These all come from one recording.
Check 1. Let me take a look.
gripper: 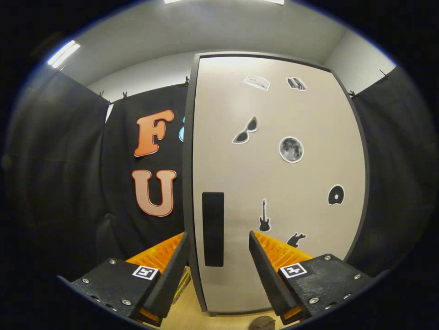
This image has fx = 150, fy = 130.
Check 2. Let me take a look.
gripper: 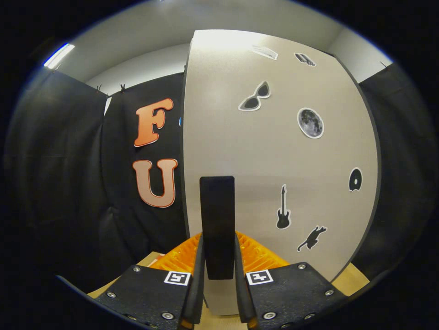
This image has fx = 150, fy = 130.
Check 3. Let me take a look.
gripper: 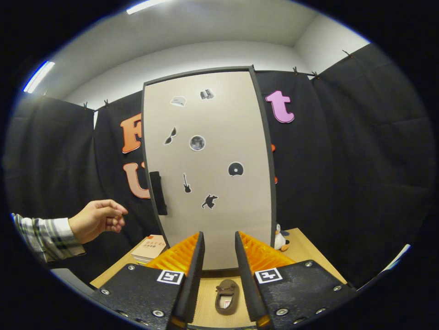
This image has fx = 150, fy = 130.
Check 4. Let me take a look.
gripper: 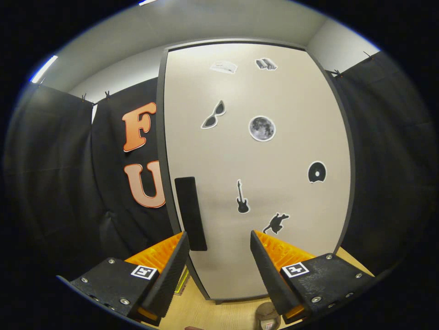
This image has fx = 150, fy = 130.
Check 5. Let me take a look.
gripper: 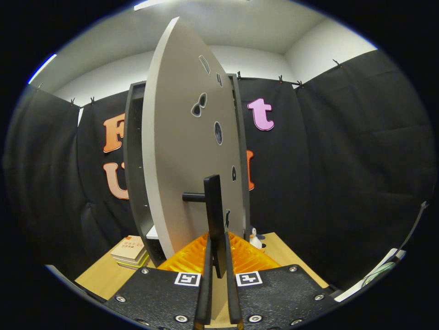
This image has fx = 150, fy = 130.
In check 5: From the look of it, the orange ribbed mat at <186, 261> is 8.3 centimeters from the camera.
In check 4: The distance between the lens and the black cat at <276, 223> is 22.4 centimeters.
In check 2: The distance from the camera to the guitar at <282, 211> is 16.9 centimeters.
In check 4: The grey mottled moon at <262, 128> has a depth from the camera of 22.5 centimeters.
